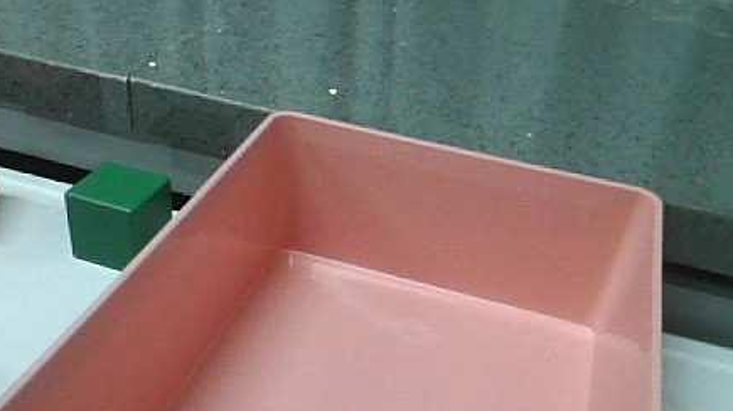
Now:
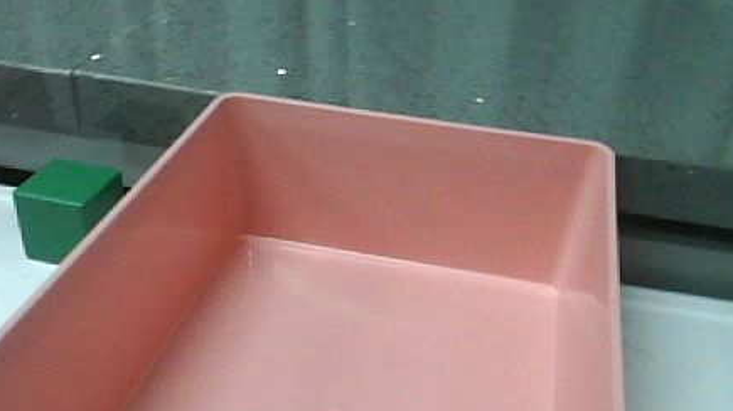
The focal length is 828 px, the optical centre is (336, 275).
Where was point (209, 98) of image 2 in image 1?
[262, 115]
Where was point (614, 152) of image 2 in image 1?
[661, 200]
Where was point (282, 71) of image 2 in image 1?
[333, 91]
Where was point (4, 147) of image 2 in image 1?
[55, 145]
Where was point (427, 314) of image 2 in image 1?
[461, 345]
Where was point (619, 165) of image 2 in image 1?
[666, 214]
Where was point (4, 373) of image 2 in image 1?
[54, 387]
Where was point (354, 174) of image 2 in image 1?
[399, 200]
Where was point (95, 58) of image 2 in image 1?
[151, 65]
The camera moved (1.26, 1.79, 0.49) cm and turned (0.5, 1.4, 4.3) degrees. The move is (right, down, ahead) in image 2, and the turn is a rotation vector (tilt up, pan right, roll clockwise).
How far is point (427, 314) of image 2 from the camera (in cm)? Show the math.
In image 1: (461, 345)
Lens distortion: small
With the camera's turn undone = (461, 345) rotated by (-0.5, -1.4, -4.3) degrees = (446, 343)
Parallax in y = 343 - 314 = 29 px
Pixels from centre = 343 - 275 = 68 px
Depth = (focal length * move down - pixels from centre * move ahead) / parallax = (828 * 1.79 - 68 * 0.49) / 29 = (1482.12 - 33.32) / 29 = 1448.8 / 29 = 50.0 cm
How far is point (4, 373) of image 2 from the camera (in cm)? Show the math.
In image 1: (54, 387)
Lens distortion: small
With the camera's turn undone = (54, 387) rotated by (-0.5, -1.4, -4.3) degrees = (40, 417)
Parallax in y = 417 - 373 = 44 px
Pixels from centre = 417 - 275 = 142 px
Depth = (focal length * move down - pixels from centre * move ahead) / parallax = (828 * 1.79 - 142 * 0.49) / 44 = (1482.12 - 69.58) / 44 = 1412.54 / 44 = 32.1 cm
